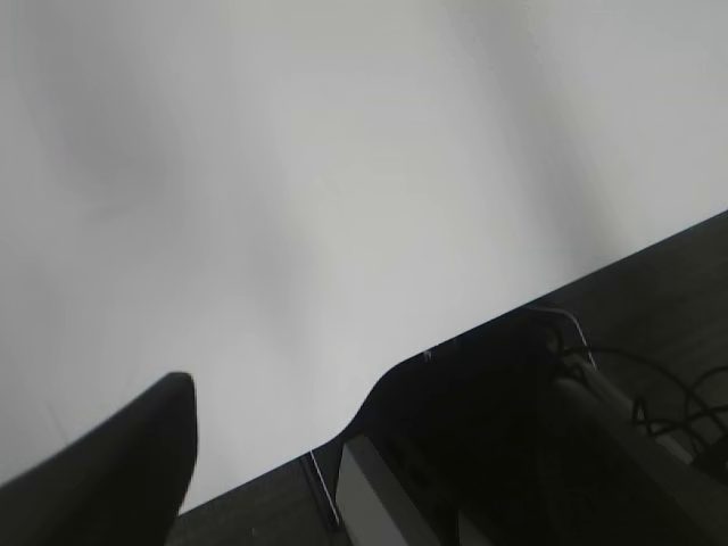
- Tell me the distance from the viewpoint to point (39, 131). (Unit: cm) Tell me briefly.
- About 33.2 centimetres.
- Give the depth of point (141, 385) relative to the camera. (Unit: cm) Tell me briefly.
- Close to 33.1 centimetres.
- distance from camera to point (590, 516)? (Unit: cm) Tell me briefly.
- Approximately 9.3 centimetres.
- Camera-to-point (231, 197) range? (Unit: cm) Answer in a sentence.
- It's about 34.7 centimetres away.
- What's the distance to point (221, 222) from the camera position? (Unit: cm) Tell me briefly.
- About 34.5 centimetres from the camera.
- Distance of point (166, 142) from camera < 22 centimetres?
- no
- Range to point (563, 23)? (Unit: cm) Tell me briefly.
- Roughly 39.2 centimetres from the viewpoint.
